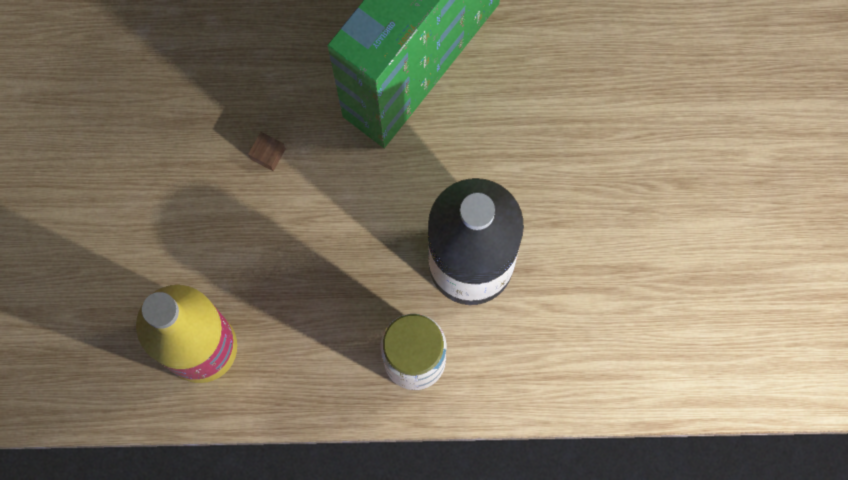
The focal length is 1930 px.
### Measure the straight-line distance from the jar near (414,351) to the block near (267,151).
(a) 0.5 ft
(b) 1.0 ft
(b)

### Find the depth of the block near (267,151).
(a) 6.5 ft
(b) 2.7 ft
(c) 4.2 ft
(a)

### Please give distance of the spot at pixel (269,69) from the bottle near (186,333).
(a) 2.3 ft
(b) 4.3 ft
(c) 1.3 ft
(c)

